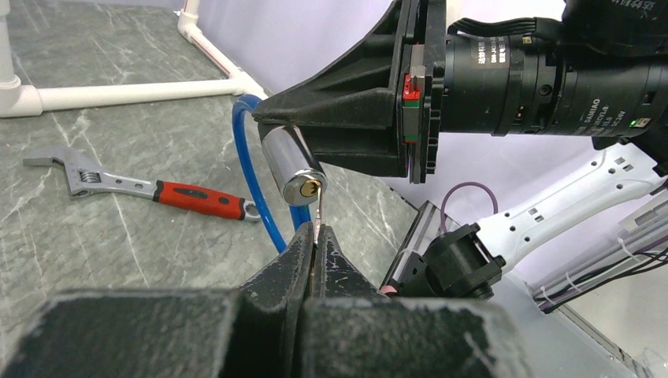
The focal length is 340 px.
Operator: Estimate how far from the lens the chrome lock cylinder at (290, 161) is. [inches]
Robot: 6.7 in
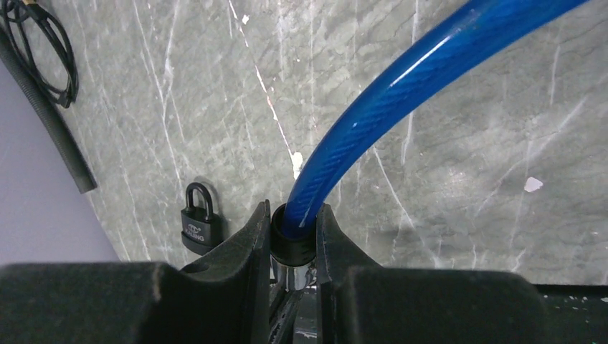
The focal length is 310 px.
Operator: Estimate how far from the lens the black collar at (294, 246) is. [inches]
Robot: 3.6 in
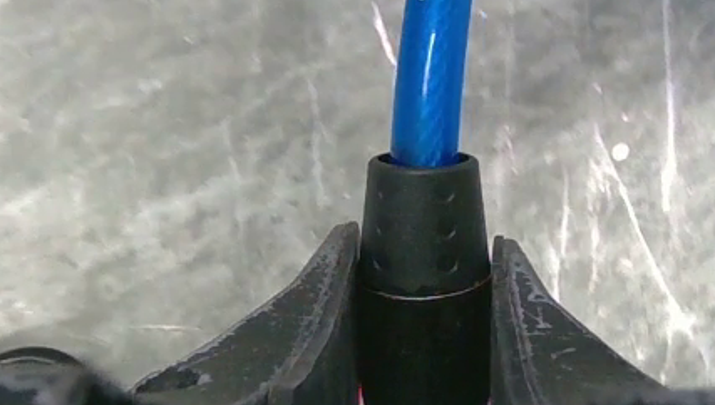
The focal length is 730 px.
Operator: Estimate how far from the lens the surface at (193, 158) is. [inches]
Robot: 10.1 in
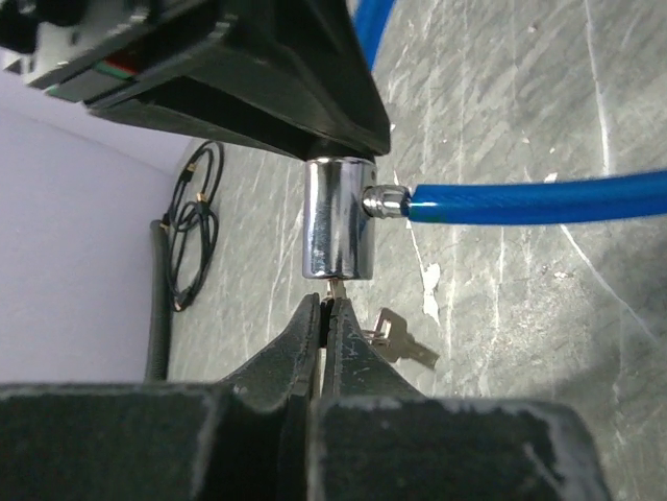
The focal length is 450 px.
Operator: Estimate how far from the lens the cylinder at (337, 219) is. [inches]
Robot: 5.6 in
